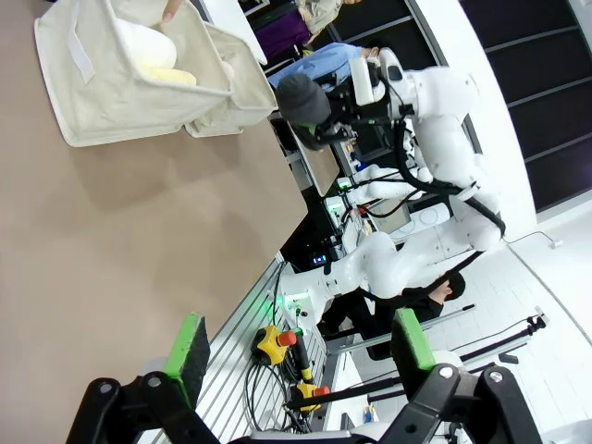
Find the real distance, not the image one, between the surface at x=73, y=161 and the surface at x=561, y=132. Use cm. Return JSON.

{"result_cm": 481.5}

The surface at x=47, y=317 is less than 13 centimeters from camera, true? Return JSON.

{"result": false}

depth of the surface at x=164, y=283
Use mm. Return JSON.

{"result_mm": 428}

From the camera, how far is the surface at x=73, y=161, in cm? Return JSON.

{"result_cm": 34.0}

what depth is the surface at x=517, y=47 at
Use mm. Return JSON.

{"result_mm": 3060}

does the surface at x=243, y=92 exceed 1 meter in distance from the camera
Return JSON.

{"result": false}

